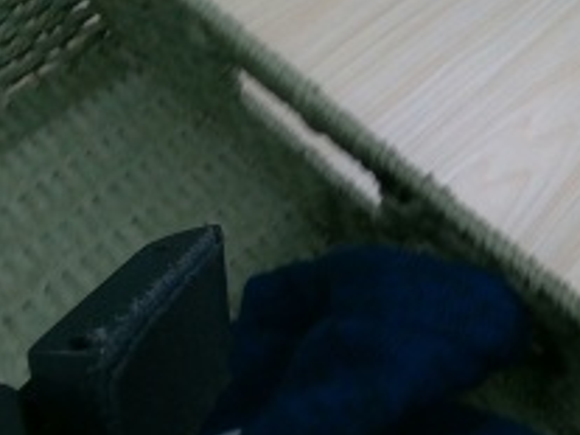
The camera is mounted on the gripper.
Range to the crumpled dark navy cloth at (x=376, y=402)?
[1] 0.206m
[2] 0.311m
[3] 0.136m
[4] 0.470m
[3]
Need depth of the point at (x=466, y=214) from the camera.
[1] 0.166m
[2] 0.041m
[3] 0.083m
[4] 0.020m
[1]
Please tell me the depth of the point at (x=553, y=23) as seen from the camera.
[1] 0.343m
[2] 0.213m
[1]
Estimate the distance between the camera and the point at (x=486, y=324).
[1] 0.151m
[2] 0.305m
[1]
